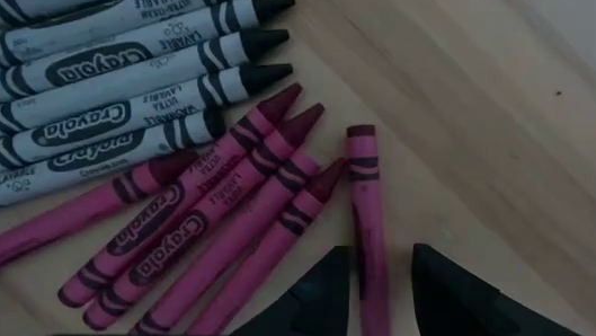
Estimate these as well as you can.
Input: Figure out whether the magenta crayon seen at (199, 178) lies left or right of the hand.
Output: From what I can see, left.
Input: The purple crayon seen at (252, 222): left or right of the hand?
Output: It's left for the purple crayon seen at (252, 222).
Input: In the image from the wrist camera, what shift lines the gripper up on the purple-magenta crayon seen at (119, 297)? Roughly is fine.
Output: You'd go 8 cm to the left and 1 cm down.
